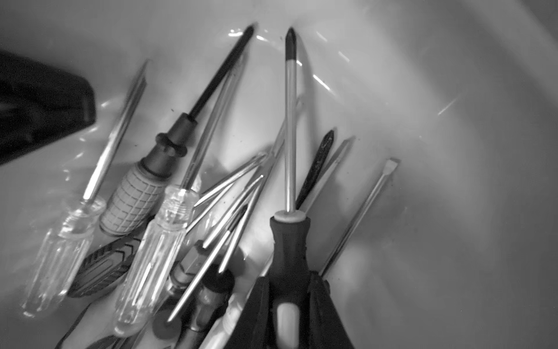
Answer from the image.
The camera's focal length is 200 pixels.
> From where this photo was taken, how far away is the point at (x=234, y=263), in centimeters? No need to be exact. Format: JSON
{"answer_cm": 12}
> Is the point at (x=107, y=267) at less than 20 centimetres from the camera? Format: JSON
{"answer": true}
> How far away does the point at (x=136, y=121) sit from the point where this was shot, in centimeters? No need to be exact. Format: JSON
{"answer_cm": 10}
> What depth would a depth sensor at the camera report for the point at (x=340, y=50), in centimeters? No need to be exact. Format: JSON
{"answer_cm": 8}
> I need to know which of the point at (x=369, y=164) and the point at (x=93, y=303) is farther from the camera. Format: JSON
{"answer": "point at (x=93, y=303)"}
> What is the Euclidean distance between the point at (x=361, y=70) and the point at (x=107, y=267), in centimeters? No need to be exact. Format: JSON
{"answer_cm": 16}
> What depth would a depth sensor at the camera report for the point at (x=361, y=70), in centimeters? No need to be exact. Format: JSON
{"answer_cm": 9}
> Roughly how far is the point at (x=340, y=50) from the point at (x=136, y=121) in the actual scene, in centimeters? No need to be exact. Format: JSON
{"answer_cm": 10}
